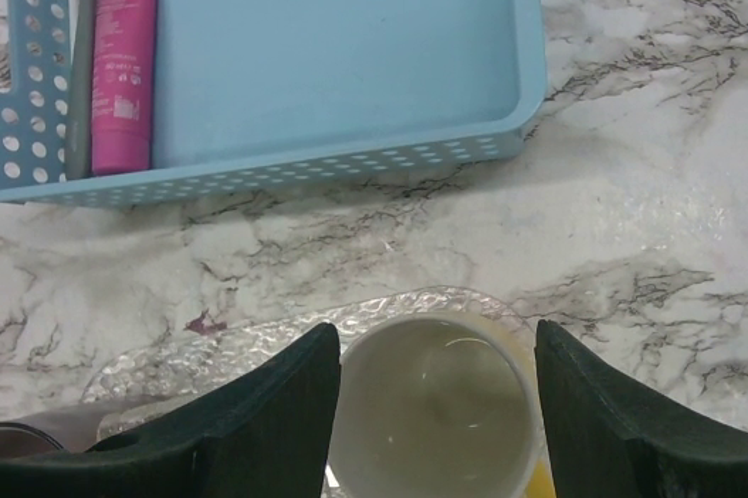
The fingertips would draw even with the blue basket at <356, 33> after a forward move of 22.7 centimeters.
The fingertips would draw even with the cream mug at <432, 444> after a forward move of 2.5 centimeters.
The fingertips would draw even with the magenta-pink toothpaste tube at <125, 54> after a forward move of 22.0 centimeters.
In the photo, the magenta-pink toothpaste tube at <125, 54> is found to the left of the gripper.
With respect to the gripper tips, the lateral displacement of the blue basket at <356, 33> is 5.2 centimeters to the left.
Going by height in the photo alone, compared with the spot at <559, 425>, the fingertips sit higher.
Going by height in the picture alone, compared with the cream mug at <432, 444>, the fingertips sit higher.
